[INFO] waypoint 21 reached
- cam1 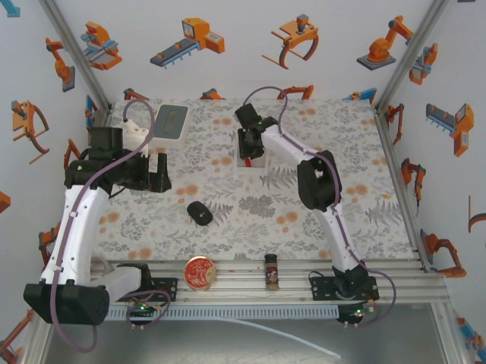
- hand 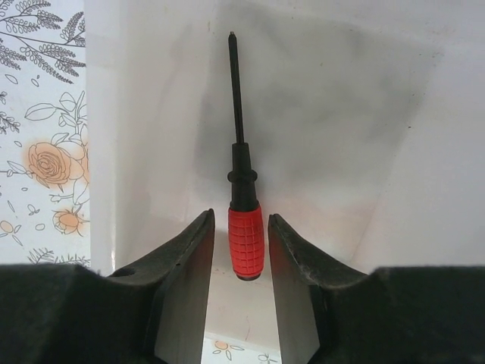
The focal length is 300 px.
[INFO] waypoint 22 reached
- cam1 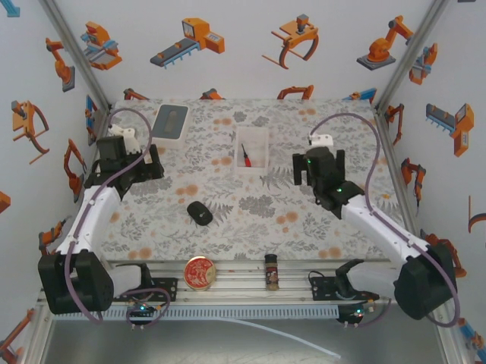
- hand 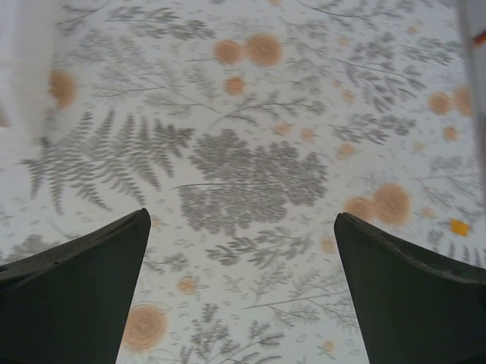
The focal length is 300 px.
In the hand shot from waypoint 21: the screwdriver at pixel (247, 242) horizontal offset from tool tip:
Right 0.3 centimeters
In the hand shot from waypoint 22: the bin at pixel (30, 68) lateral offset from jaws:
Left 16.5 centimeters
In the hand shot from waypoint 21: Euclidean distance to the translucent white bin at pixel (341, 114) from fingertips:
7.0 centimeters
